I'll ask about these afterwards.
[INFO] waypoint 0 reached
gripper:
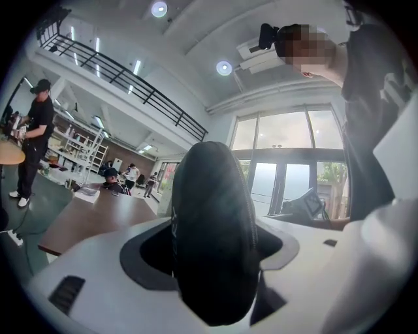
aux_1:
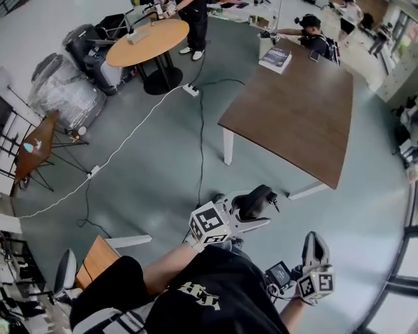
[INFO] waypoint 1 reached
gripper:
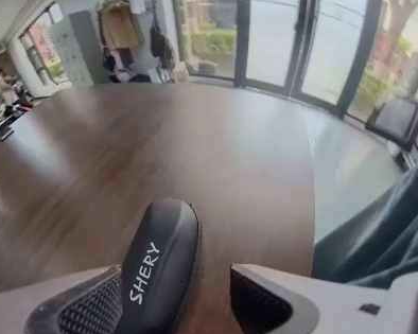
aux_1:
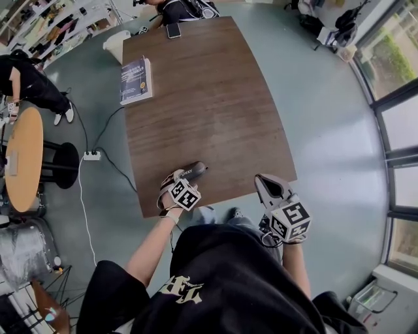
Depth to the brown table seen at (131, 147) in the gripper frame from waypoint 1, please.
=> Depth: 0.29 metres.
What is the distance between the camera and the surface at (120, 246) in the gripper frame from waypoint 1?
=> Estimated at 0.16 metres.
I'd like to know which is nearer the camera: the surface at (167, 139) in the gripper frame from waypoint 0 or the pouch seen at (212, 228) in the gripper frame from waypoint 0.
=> It looks like the pouch seen at (212, 228) in the gripper frame from waypoint 0 is nearer.
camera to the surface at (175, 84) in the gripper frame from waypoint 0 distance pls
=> The surface at (175, 84) in the gripper frame from waypoint 0 sits about 3.00 metres away.
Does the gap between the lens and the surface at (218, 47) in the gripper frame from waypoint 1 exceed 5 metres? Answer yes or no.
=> no
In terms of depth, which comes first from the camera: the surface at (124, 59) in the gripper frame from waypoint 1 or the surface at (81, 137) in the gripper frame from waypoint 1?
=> That would be the surface at (81, 137) in the gripper frame from waypoint 1.
